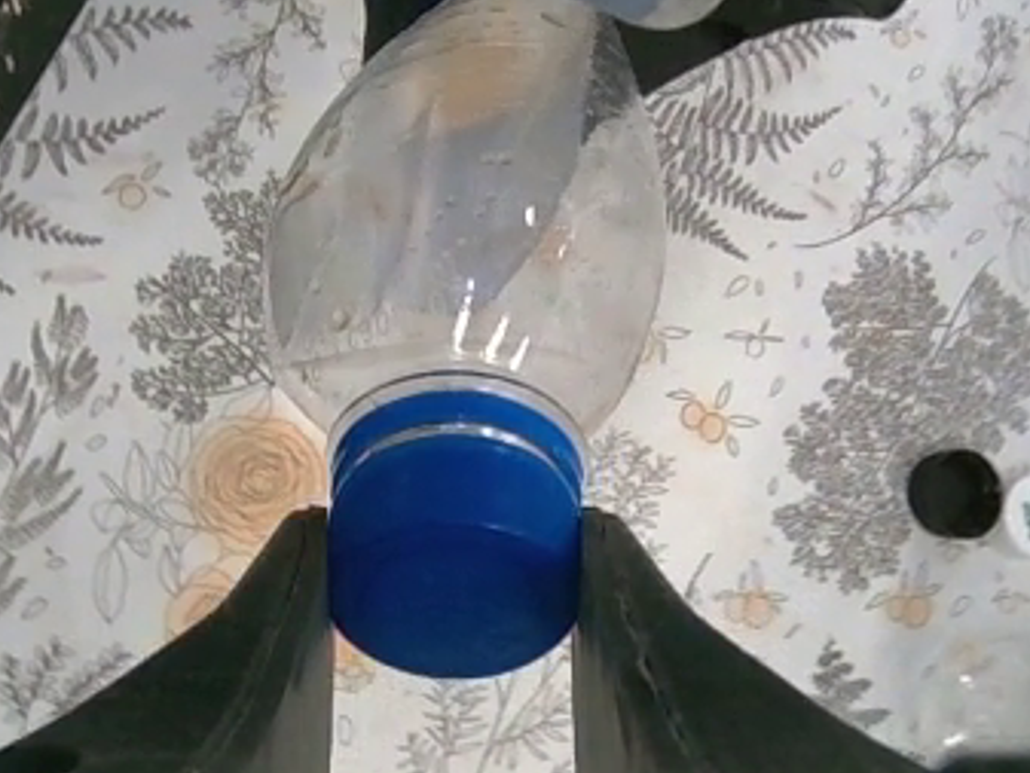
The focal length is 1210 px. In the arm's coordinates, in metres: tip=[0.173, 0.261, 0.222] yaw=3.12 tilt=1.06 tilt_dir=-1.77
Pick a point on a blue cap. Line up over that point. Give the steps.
Blue cap: pixel (456, 481)
Where the gripper would land: (463, 540)
Error right in the picture ≈ -0.006 m
Error up in the picture ≈ 0.006 m
Picture right, in the arm's axes = (cos(yaw), sin(yaw)) = (cos(3.12), sin(3.12)) = (-1.000, 0.022)
Picture up, in the arm's axes = (-sin(yaw), cos(yaw)) = (-0.022, -1.000)
Move = error right · picture right + error up · picture up = -0.006 · (-1.000, 0.022) + 0.006 · (-0.022, -1.000) = (0.006, -0.006) m
New position = tip + move = (0.173, 0.261) + (0.006, -0.006) = (0.179, 0.255) m
Distance to move = √(0.006² + (-0.006)²) = 0.008 m
Lined up before moving (within 0.02 m)? 0.008 < 0.02, so yes
